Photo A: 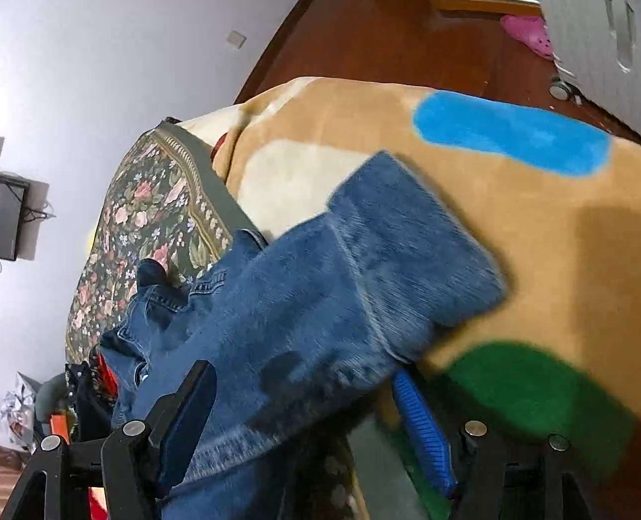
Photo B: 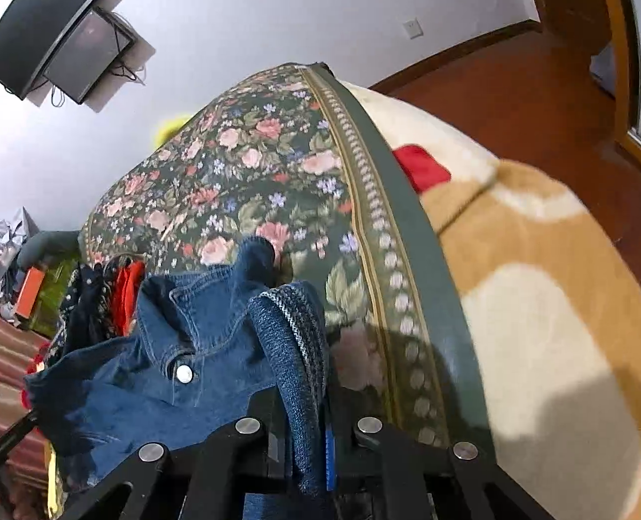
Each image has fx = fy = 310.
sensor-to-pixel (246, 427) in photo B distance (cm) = 7.0
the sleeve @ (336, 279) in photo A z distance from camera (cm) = 11.9
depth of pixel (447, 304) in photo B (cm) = 18.7
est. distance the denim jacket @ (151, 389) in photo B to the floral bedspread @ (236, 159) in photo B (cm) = 37.4
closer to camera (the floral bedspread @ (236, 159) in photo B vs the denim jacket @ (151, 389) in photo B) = denim jacket
